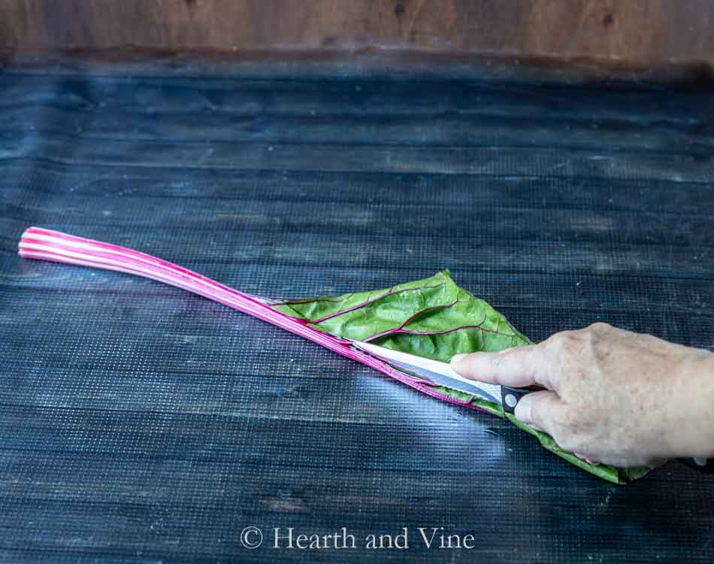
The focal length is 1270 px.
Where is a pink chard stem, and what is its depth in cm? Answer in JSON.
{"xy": [200, 287], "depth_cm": 90.4}
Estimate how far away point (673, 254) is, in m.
0.94
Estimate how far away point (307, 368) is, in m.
0.86
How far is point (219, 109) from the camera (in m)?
1.09
